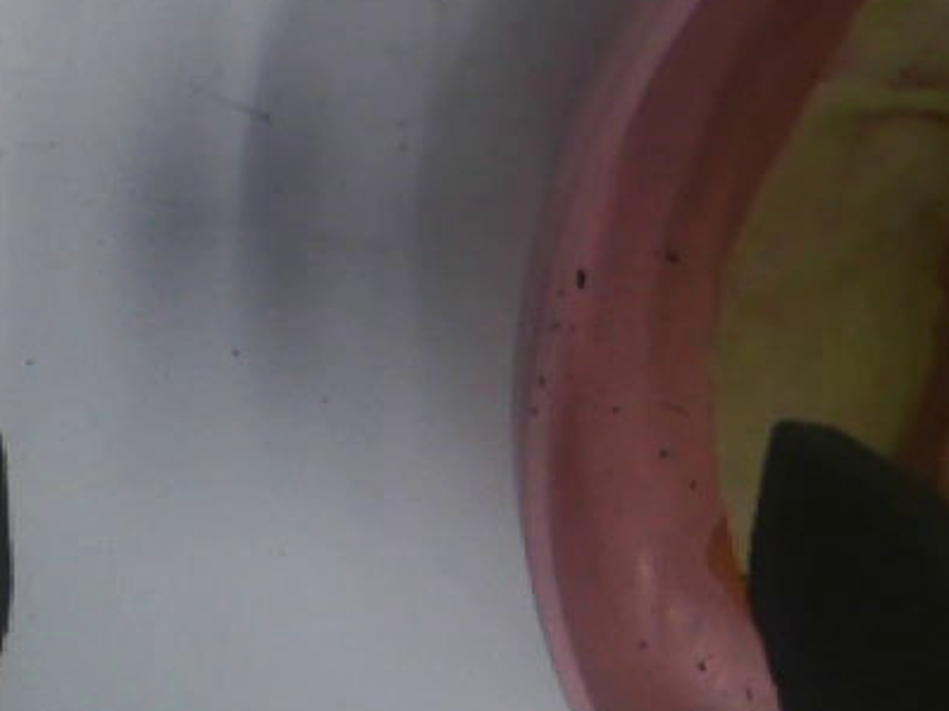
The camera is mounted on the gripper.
For alignment with the pink plate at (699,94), would you move the gripper left or right?
Answer:
That's right.
distance camera the pink plate
[inches] No need to be exact.
Answer:
Estimated at 7 inches.
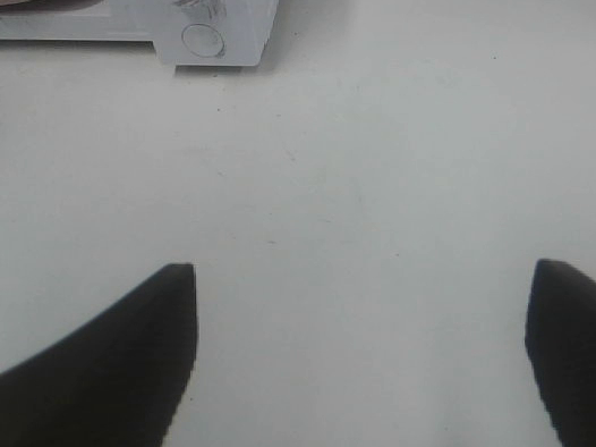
For alignment with the round button at (202,40), would you move the gripper left or right?
Answer:
That's left.
distance camera the round button at (202,40)
[inches] No need to be exact.
Answer:
Estimated at 20 inches.
